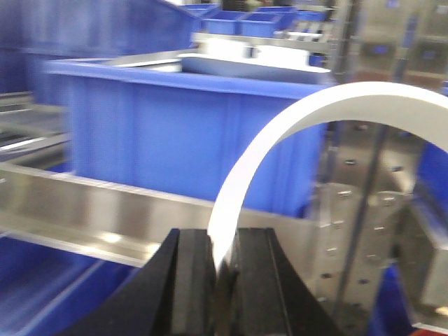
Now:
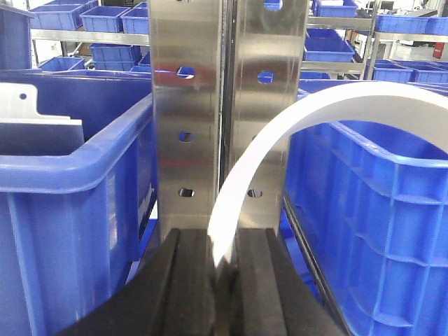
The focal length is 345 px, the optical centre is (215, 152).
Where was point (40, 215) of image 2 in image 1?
hidden
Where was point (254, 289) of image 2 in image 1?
on the gripper
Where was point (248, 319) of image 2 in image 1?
on the gripper
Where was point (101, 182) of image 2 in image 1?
hidden
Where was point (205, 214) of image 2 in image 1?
[360, 154]
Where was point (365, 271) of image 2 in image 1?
out of view
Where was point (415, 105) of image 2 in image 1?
moved
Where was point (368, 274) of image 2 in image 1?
out of view
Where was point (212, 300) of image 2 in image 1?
on the gripper
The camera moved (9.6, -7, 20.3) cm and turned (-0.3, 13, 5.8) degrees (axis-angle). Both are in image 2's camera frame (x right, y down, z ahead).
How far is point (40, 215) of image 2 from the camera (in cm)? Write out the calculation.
Same point in image 1: hidden, so can't triangulate
Depth by eye ≈ 20.6 cm
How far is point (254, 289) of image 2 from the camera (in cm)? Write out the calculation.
Same point in image 1: it moves with the camera, so can't triangulate
Depth by eye ≈ 8.0 cm
